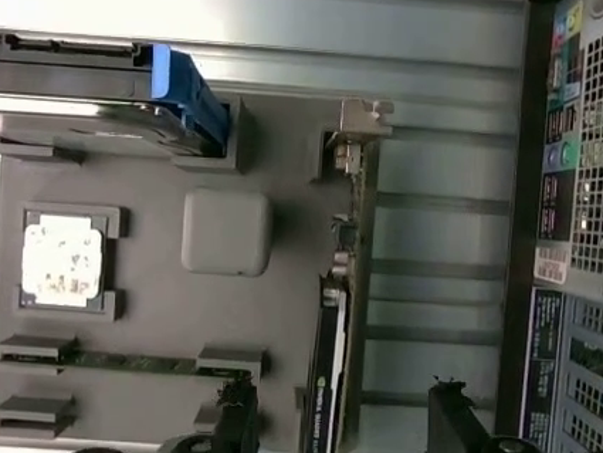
**how far away is the gpu seen at 327,375 from pixel 222,90
Give it in cm. Round it. Answer in a sentence.**
The gpu seen at 327,375 lies at a distance from pixel 222,90 of about 18cm.

**Are the camera and the holder seen at 159,297 separated by more than 70cm?**
no

**What's the depth of the processor chip seen at 67,262 in this frame in cm? Round it. Answer in a sentence.**
The distance from the camera to the processor chip seen at 67,262 is 31cm.

